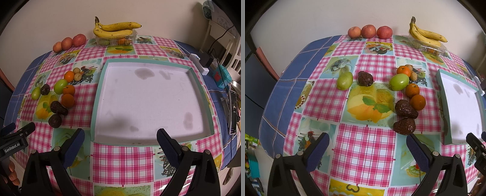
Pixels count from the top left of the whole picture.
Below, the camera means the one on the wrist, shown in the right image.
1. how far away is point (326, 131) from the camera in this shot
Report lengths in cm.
19.1 centimeters or so.
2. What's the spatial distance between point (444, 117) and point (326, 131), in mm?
About 289 millimeters apart.
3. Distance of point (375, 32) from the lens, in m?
0.347 meters.
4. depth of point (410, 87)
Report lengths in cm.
That's 19.4 centimeters.
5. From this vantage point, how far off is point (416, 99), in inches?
7.0 inches from the camera.
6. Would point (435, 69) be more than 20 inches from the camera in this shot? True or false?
False.
